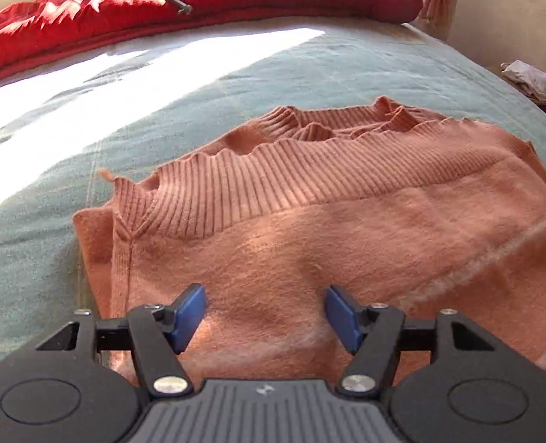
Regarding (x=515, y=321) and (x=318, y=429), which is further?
(x=515, y=321)

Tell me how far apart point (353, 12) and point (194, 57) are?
0.562m

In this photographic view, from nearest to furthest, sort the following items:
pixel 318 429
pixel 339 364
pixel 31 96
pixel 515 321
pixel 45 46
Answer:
1. pixel 318 429
2. pixel 339 364
3. pixel 515 321
4. pixel 31 96
5. pixel 45 46

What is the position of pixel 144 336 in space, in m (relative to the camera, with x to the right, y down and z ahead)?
(-0.035, 0.032, 0.079)

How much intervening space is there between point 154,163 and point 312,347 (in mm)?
207

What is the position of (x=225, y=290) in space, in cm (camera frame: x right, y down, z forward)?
(-2.4, 3.6, 16.1)

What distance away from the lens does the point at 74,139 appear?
0.289 metres

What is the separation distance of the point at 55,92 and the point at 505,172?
601mm

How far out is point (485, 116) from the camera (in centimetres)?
40.9

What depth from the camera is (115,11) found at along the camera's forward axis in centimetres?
52.2

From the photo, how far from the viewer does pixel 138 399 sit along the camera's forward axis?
5.3 cm

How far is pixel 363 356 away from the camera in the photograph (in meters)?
0.072

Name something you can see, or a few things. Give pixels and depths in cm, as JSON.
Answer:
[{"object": "salmon-pink knitted sweater", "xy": [354, 243], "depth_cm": 18.2}, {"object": "red quilt", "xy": [182, 8], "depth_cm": 57.4}, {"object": "pale blue-green bedspread", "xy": [32, 193], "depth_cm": 22.7}]

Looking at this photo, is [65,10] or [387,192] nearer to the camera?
[387,192]

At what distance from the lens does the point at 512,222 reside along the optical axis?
21.0 centimetres

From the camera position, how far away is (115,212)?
0.607 feet

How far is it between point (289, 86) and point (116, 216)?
0.296 metres

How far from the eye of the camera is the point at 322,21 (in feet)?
2.244
